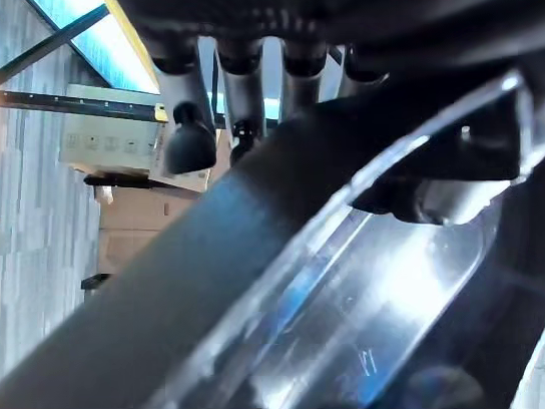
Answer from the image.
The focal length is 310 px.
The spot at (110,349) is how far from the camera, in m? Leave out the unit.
0.062
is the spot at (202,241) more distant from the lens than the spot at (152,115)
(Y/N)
N
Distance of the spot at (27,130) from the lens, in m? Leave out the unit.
1.011
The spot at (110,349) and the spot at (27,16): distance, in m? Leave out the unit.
1.292
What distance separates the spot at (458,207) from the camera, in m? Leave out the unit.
0.077
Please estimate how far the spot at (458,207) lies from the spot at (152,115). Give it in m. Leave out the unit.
0.737
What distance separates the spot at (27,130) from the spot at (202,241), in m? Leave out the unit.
1.241
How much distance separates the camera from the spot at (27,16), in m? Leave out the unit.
0.958
